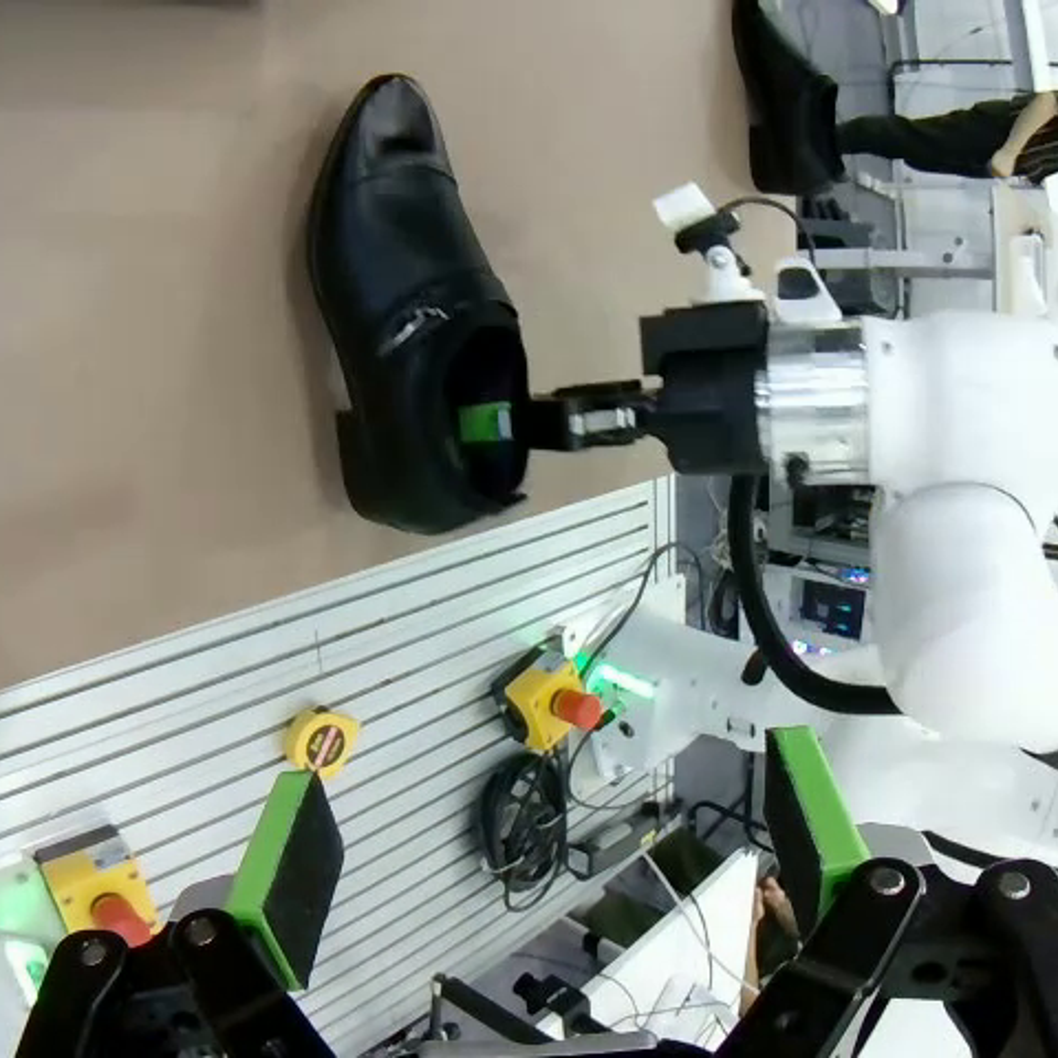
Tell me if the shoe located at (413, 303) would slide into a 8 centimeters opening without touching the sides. No
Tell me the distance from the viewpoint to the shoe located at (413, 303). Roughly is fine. The shoe located at (413, 303) is at a depth of 16 inches.
